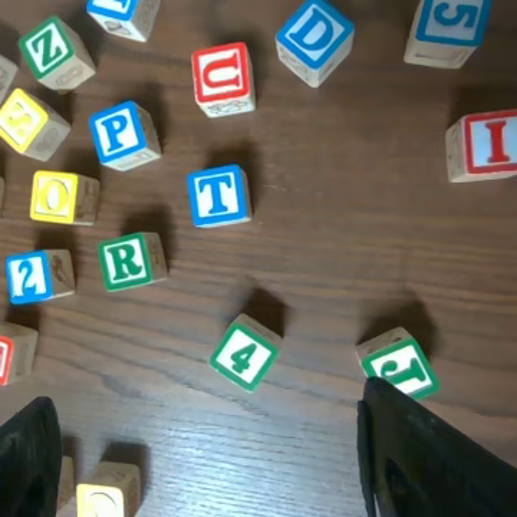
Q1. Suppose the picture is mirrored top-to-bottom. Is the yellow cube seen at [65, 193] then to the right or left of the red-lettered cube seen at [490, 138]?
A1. Left

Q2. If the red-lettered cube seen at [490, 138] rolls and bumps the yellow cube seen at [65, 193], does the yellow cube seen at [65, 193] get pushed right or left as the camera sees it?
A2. Left

